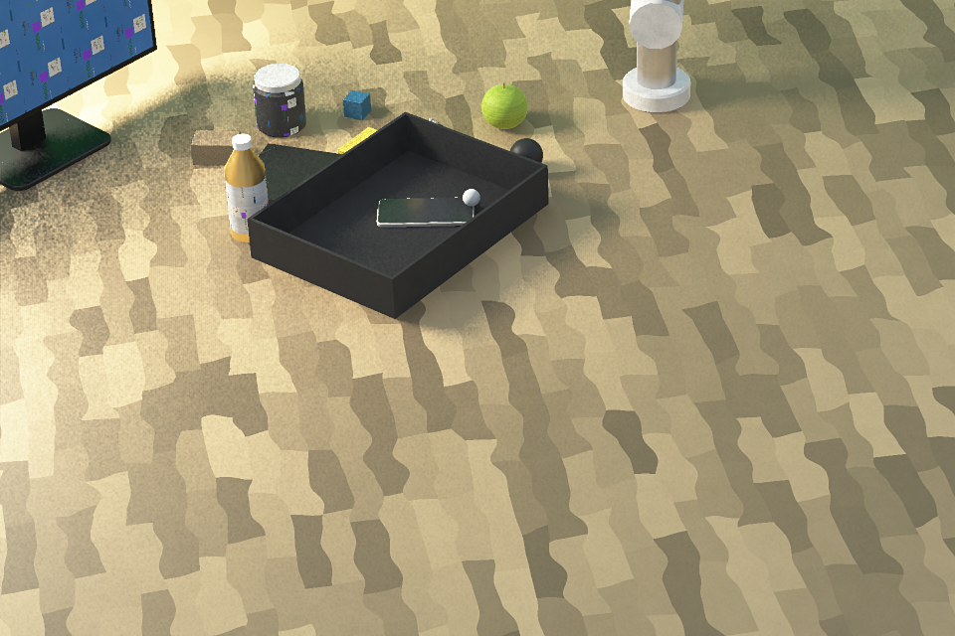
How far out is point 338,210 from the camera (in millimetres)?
4477

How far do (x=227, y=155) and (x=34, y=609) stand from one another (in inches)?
44.82

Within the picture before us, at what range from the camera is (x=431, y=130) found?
4.56m

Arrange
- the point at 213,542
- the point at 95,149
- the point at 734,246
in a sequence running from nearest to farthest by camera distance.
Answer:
1. the point at 213,542
2. the point at 734,246
3. the point at 95,149

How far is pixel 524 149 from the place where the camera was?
4.52 m

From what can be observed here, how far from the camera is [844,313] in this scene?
164.98 inches

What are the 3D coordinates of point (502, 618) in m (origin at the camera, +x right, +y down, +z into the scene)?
(0.034, 0.404, 3.645)

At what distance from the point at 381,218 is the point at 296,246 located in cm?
20.3

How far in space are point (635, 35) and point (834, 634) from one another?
1.38 m

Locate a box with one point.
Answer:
(212,147)

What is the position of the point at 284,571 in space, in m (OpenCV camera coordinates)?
(-0.266, 0.350, 3.740)

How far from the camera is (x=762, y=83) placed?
4764 millimetres

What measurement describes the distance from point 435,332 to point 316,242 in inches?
12.63

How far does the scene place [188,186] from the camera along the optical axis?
456.0cm

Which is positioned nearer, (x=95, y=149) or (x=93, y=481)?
(x=93, y=481)

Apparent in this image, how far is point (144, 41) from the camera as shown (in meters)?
4.76

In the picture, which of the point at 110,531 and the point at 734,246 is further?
the point at 734,246

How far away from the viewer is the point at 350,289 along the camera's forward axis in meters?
4.26

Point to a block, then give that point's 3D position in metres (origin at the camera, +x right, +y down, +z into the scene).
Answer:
[357, 104], at (-0.207, -0.369, 4.698)
